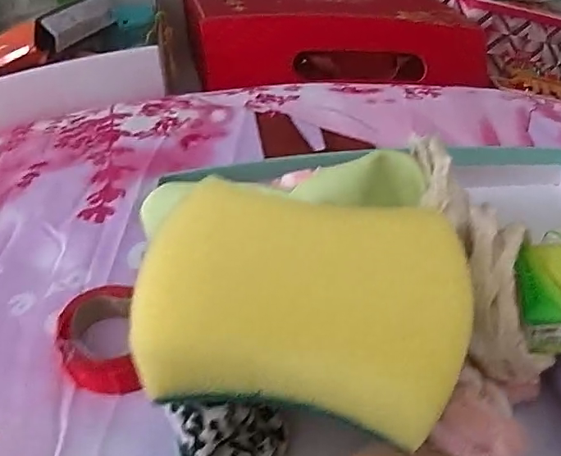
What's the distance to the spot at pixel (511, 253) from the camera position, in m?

0.170 m

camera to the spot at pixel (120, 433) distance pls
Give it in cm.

18.3 cm

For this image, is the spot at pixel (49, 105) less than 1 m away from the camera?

Yes

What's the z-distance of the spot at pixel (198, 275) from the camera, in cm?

14.1 cm

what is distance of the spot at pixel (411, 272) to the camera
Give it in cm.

14.9 cm

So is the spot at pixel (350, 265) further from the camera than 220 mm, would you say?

No

